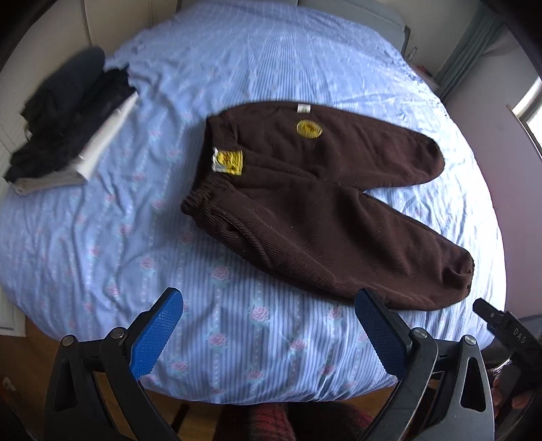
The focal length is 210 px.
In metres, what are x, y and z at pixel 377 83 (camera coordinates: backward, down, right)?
(-0.508, -0.503, 0.379)

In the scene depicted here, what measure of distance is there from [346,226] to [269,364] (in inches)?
8.32

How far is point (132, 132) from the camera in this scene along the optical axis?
12.05 inches

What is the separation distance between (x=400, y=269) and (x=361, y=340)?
122 mm

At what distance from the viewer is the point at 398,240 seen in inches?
11.11

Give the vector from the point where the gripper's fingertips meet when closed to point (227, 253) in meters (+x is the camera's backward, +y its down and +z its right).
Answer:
(-0.134, -0.004, -0.052)

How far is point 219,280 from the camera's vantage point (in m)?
0.26

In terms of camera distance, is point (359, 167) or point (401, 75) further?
point (401, 75)

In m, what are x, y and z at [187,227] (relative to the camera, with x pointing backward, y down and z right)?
(-0.268, -0.004, -0.109)

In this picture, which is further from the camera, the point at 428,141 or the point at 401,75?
the point at 401,75

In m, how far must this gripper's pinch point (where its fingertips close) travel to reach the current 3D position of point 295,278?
0.10

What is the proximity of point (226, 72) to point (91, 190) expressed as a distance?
1.319 ft

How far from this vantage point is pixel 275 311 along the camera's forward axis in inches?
9.79

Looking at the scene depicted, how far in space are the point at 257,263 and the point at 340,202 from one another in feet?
0.46

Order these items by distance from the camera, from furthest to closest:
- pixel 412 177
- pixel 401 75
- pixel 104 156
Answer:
pixel 401 75, pixel 412 177, pixel 104 156

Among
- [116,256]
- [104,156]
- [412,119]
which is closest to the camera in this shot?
[116,256]

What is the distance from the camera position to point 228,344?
0.766 ft

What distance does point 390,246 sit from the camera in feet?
0.89

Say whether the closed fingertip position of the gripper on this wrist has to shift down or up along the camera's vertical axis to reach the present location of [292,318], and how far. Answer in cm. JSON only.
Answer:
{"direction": "down", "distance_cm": 7.8}

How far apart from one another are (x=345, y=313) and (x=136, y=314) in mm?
287

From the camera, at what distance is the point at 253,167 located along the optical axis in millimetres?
270

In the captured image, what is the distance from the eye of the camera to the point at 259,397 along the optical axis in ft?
0.77

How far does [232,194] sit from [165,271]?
135 millimetres

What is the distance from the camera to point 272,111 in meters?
0.31

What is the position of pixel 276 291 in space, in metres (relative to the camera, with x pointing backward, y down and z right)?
(-0.258, 0.078, 0.012)

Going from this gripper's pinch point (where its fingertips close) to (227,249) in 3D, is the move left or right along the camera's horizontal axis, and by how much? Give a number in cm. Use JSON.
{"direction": "left", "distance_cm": 5.1}

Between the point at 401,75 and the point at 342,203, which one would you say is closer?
the point at 342,203
